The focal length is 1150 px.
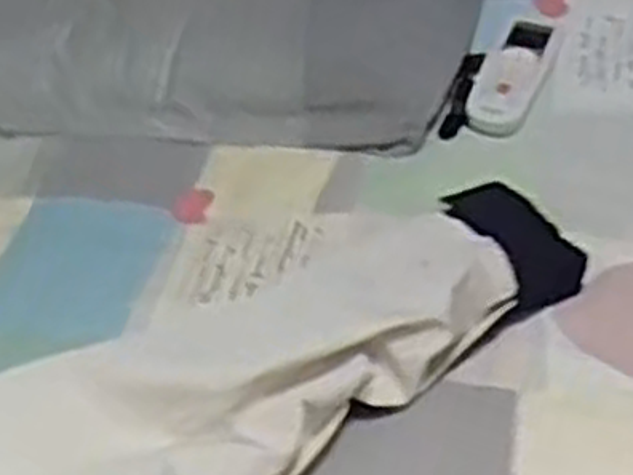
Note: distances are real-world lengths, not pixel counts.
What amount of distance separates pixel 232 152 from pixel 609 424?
44.0 cm

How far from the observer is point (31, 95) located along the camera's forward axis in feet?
3.63

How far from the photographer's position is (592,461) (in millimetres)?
700

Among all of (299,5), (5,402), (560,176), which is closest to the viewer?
(5,402)

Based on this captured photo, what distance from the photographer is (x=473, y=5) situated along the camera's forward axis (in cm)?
113.3

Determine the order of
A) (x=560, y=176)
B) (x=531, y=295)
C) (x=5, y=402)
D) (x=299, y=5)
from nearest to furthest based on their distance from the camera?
(x=5, y=402) → (x=531, y=295) → (x=560, y=176) → (x=299, y=5)

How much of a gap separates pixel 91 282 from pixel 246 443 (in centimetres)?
26.5

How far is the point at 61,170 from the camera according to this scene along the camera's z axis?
3.350 ft

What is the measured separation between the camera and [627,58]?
3.471 feet

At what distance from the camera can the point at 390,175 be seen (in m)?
0.95

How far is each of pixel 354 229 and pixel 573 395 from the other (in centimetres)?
24.3

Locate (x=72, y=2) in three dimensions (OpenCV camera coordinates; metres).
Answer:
(-0.234, -0.225, 1.120)

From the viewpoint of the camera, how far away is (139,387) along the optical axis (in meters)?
0.72

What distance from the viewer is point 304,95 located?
1.03 m

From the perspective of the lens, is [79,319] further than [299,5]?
No

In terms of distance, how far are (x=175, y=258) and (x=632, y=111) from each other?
411 mm

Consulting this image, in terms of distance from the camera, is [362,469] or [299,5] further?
[299,5]

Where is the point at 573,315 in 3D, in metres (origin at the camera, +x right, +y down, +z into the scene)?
(0.178, 0.055, 0.801)

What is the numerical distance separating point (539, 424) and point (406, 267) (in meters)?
0.14

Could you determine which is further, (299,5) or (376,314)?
(299,5)

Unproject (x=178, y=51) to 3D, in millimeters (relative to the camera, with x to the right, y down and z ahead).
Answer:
(-130, -174, 1097)

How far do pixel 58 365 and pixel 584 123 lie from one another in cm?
52.2

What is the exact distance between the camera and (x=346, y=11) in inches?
43.59
